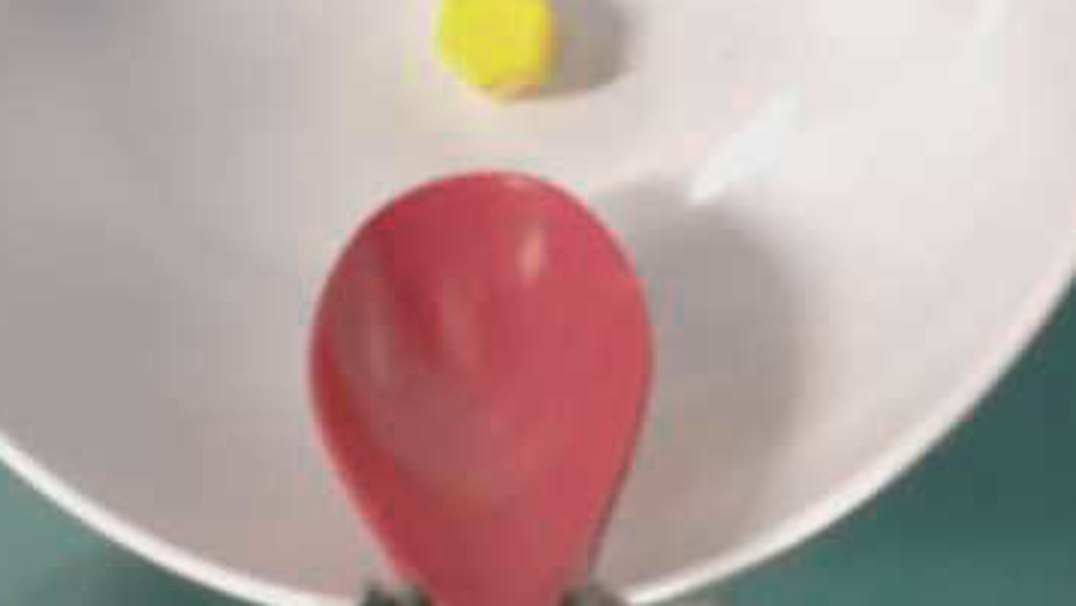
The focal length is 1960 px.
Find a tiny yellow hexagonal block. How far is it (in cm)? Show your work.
Location: (495, 19)
Edges: (438, 33), (553, 33)
Span in the image = 553 - 438 = 115 px
True span ≈ 1.4 cm
Depth = focal length · true span / span in the image = 1960 · 1.4 / 115 = 23.9 cm
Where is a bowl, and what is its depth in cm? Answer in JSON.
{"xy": [100, 64], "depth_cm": 24.7}
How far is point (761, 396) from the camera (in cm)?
22.1
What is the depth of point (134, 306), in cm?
23.5
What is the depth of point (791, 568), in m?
0.28
